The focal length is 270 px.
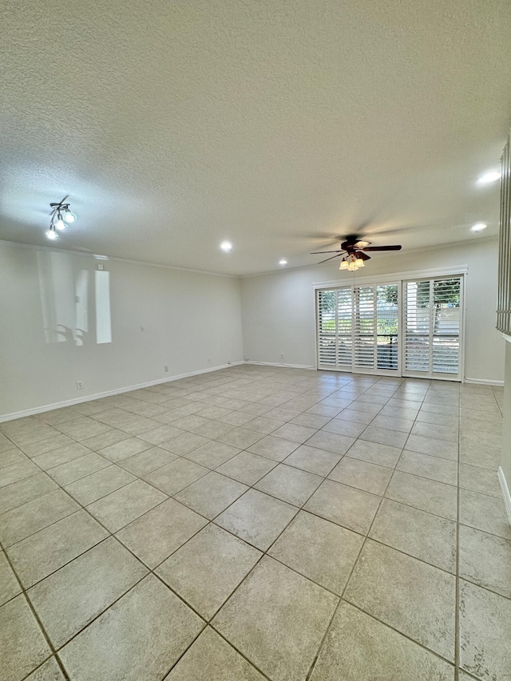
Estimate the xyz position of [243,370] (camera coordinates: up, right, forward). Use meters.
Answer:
(-0.78, -0.30, 6.99)

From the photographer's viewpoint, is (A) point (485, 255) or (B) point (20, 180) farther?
(A) point (485, 255)

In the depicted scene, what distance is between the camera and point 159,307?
5.88 meters

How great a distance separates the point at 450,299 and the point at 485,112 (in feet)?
13.2

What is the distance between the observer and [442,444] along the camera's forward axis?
2730 millimetres

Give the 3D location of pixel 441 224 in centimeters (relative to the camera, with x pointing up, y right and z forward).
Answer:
(161, 259, 378)

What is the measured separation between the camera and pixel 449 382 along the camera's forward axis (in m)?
5.07

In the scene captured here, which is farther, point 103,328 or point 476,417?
point 103,328

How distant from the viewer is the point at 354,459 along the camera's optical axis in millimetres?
2504

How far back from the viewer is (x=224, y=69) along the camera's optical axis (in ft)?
4.35

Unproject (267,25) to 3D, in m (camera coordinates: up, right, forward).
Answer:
(1.32, 0.05, 1.14)

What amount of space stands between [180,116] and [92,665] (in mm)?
2680

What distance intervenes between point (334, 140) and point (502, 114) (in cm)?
100

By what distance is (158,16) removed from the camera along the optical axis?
1.08m

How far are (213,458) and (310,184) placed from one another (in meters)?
2.75

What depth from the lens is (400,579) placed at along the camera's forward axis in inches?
53.9

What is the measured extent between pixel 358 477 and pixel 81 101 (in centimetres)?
311

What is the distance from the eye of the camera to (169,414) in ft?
12.9

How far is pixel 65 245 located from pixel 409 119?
4.68 metres

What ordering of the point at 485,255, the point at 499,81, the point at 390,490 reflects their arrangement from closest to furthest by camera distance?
the point at 499,81 < the point at 390,490 < the point at 485,255

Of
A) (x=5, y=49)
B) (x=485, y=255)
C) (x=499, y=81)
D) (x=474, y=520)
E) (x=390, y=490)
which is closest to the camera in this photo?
(x=5, y=49)

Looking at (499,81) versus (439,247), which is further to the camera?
(439,247)

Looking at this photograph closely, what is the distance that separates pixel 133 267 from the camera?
17.8 ft
